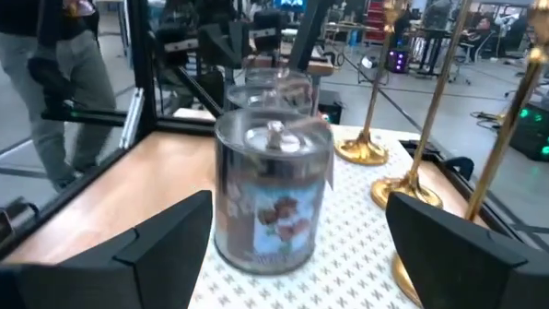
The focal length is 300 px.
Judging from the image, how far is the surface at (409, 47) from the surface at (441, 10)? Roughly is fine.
Around 3 ft.
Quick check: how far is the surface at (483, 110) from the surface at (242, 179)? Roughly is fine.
Around 17 ft.
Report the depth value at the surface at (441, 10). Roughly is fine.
Around 18 ft.
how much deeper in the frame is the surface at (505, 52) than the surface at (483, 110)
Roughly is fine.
Around 4 ft.
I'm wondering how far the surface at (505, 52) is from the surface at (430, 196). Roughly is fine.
Around 23 ft.
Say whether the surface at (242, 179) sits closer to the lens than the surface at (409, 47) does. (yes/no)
Yes.
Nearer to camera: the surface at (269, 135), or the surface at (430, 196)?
The surface at (269, 135).
